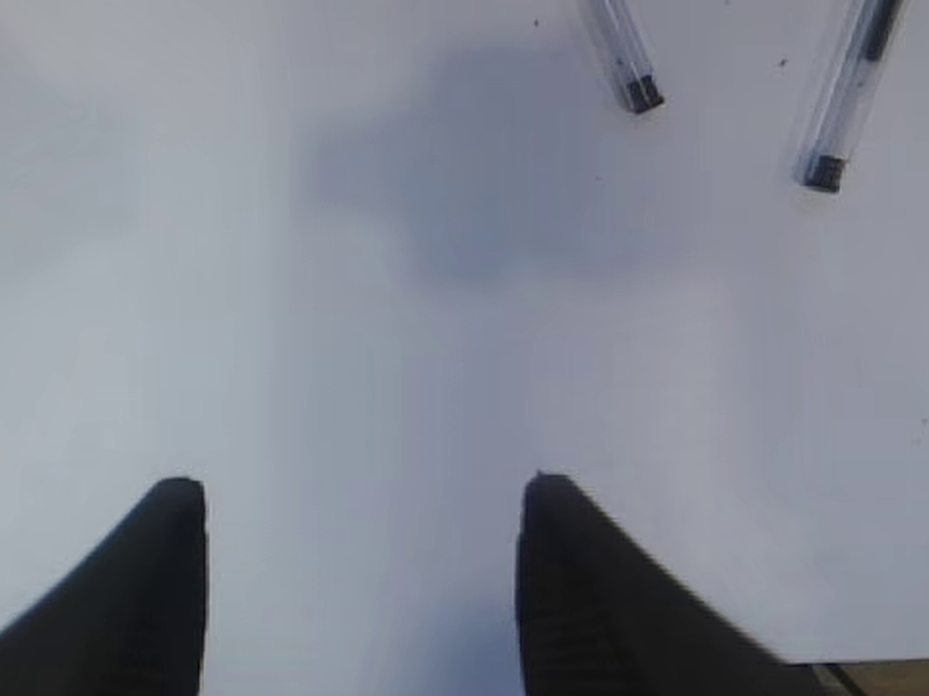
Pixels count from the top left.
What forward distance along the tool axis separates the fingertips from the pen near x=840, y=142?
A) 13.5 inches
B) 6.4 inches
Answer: B) 6.4 inches
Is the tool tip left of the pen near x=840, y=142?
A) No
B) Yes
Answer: B) Yes
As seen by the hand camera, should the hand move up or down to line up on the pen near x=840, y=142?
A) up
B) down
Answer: A) up
